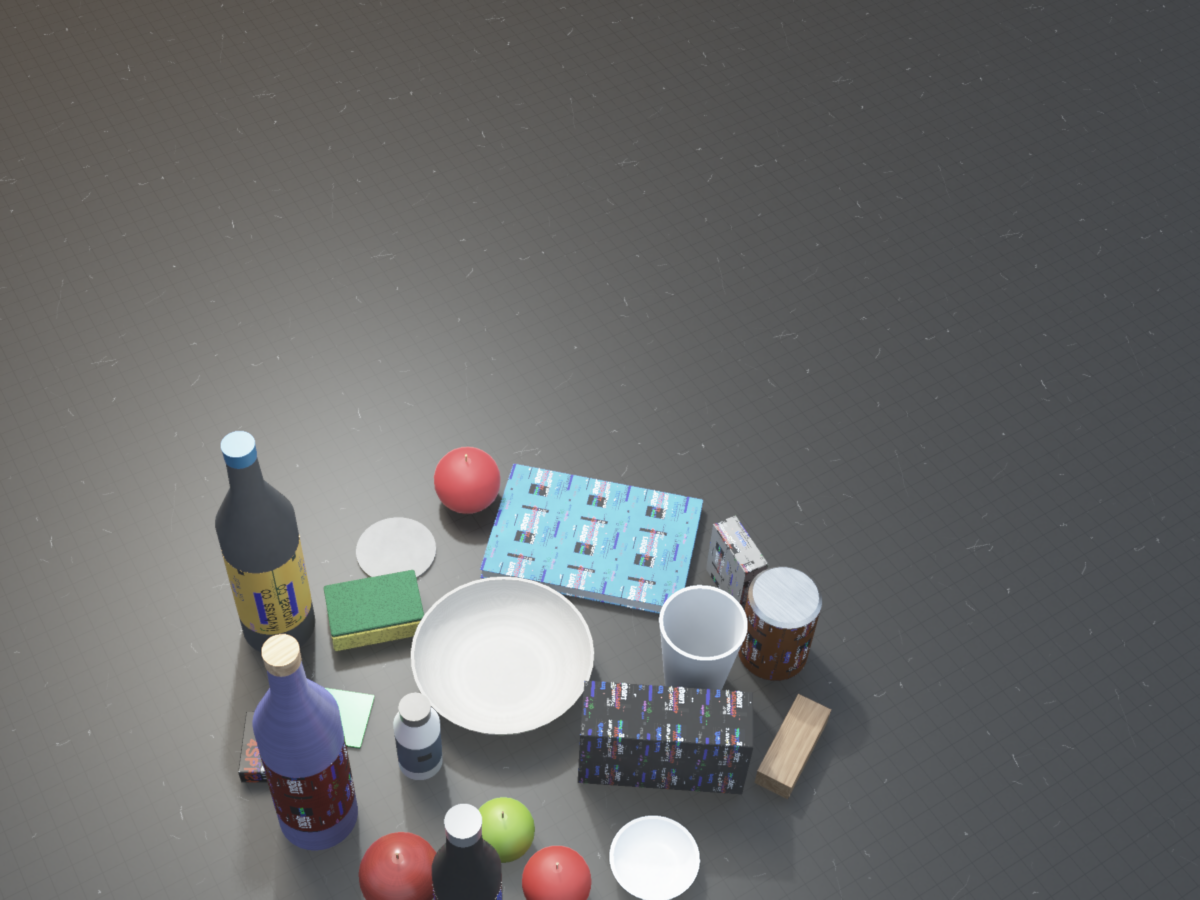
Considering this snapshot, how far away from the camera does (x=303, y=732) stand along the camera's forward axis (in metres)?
1.317

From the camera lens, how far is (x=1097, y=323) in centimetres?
195.2

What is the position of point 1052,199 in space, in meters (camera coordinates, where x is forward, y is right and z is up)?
(2.096, 0.614, 0.340)

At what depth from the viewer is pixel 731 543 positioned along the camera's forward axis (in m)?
1.611

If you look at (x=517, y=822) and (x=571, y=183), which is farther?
(x=571, y=183)

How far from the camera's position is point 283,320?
190.1cm

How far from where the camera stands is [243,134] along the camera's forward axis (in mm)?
2116

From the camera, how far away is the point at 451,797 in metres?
1.511

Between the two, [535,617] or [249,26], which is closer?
[535,617]

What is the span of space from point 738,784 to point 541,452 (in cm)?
47.3

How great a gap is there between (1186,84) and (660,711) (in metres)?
1.377

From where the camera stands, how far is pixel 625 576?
1.663 metres

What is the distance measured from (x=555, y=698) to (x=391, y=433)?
404mm

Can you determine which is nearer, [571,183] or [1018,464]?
[1018,464]

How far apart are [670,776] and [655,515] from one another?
32.4 cm

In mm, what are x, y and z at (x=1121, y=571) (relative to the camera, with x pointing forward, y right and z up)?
(1712, 578, -135)

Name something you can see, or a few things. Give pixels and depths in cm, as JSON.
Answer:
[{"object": "bowl", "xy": [502, 655], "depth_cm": 161.0}, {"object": "bottle", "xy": [303, 752], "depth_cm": 132.6}]

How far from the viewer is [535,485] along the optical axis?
173.5 cm
